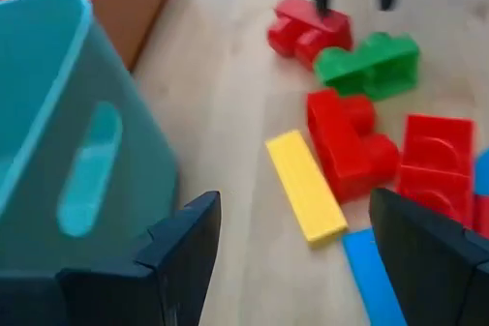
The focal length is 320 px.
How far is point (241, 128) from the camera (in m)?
0.236
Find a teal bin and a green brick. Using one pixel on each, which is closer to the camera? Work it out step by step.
Teal bin: at (64, 170), depth ≈ 11.3 cm
Green brick: at (374, 71), depth ≈ 20.0 cm
Comparison: 11.3 < 20.0
Closer: teal bin
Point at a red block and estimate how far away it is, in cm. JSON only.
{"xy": [434, 182], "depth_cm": 14.4}
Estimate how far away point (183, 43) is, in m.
0.312
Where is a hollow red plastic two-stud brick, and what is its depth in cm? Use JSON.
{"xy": [356, 152], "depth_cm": 16.7}
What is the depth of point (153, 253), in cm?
6.4
